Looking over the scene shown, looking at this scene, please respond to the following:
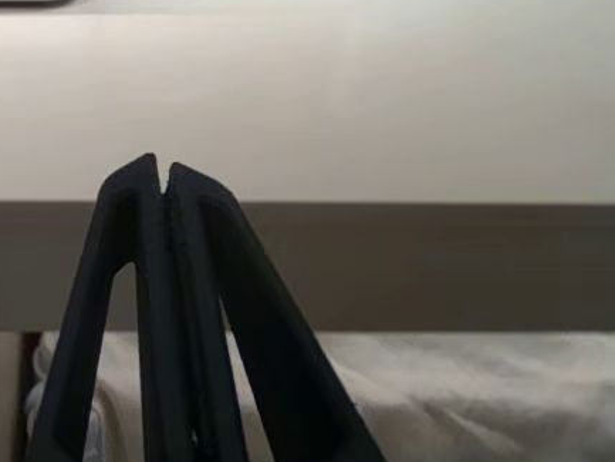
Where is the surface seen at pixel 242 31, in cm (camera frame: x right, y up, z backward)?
(-4.6, 13.2, -62.2)

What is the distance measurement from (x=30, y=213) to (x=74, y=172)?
0.034 metres

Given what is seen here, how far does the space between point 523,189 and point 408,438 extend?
364 millimetres

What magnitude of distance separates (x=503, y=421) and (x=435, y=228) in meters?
0.378

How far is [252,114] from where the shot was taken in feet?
1.781

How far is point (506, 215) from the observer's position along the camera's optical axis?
0.509m

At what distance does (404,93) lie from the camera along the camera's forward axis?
0.583m

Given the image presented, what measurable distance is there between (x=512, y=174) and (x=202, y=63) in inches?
7.69

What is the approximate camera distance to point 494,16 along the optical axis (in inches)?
26.71

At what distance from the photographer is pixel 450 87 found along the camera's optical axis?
0.595 m

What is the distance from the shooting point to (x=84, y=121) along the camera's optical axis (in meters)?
0.517

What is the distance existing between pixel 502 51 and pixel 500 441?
352mm

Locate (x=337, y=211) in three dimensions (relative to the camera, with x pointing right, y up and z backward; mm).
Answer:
(12, 10, -490)

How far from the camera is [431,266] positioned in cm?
52.3

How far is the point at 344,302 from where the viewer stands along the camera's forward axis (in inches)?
20.96

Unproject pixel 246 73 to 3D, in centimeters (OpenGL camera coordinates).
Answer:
(-4.0, 9.8, -58.1)

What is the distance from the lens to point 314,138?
53.2 cm
